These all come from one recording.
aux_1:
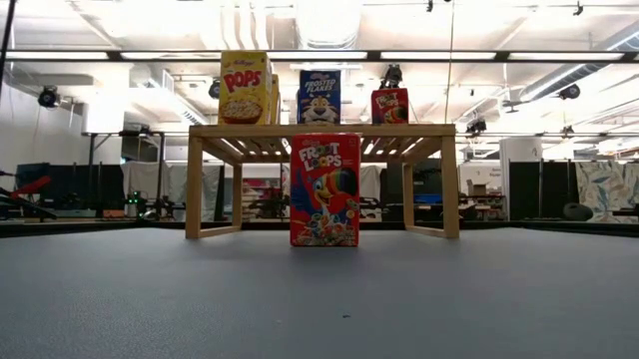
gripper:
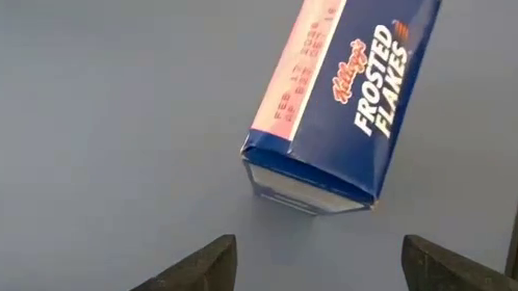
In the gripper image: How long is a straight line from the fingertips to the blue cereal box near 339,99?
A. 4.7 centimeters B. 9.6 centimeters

A

